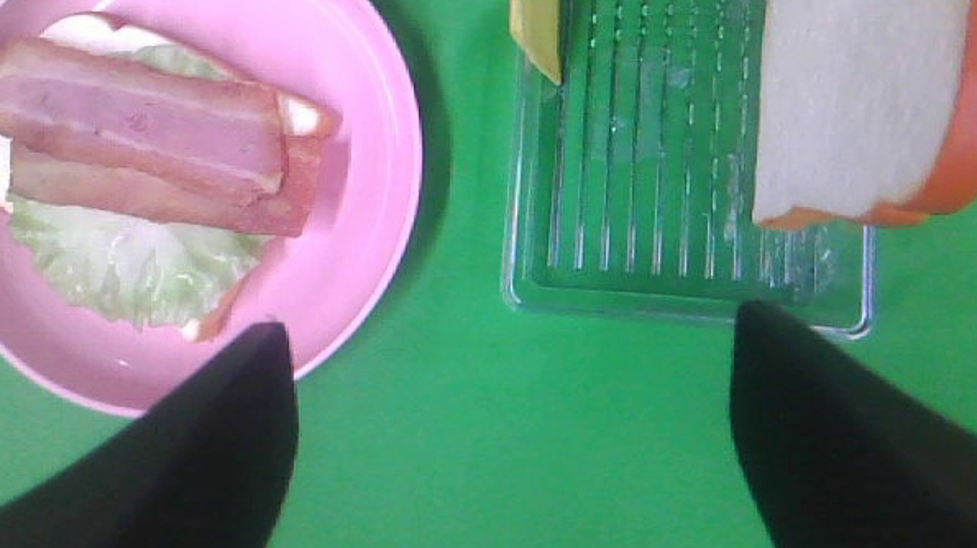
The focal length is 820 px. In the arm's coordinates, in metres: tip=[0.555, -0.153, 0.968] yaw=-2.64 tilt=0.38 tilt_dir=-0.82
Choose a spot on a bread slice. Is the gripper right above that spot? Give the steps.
Bread slice: pixel (895, 35)
Spot straight below the gripper: (537, 228)
Gap right in the image ≈ 0.108 m
Gap up in the image ≈ 0.068 m
Image right, in the arm's axes = (cos(yaw), sin(yaw)) = (cos(-2.64), sin(-2.64)) = (-0.877, -0.481)
Image up, in the arm's axes = (-sin(yaw), cos(yaw)) = (0.481, -0.877)
Move = gap right · image right + gap up · image up = 0.108 · (-0.877, -0.481) + 0.068 · (0.481, -0.877) = (-0.062, -0.112) m
New position = tip + move = (0.555, -0.153) + (-0.062, -0.112) = (0.493, -0.265) m
Length of the move = √((-0.062)² + (-0.112)²) = 0.128 m
Lined up (within 0.02 m)? 0.128 ≥ 0.02, so no
